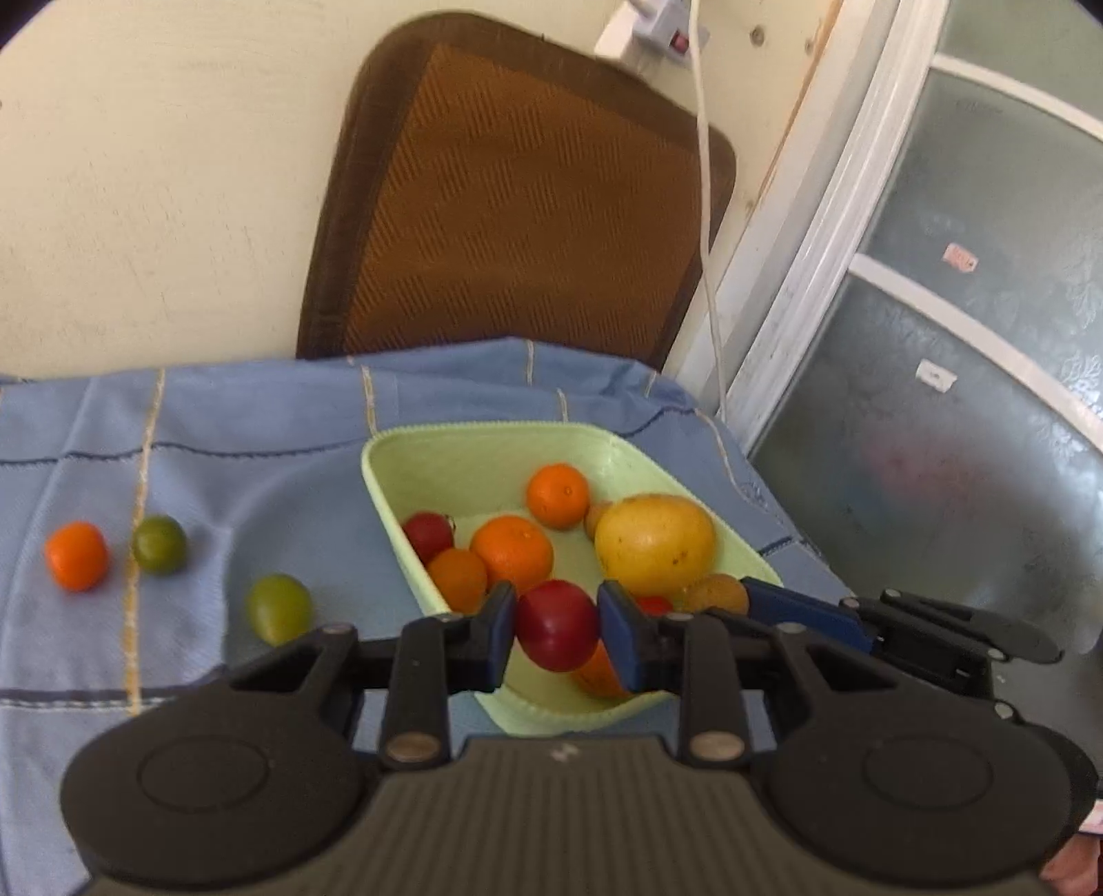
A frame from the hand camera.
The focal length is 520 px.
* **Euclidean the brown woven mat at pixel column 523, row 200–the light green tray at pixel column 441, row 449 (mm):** 220
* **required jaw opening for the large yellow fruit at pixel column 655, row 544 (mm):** 63
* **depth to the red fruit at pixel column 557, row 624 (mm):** 138
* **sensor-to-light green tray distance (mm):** 264
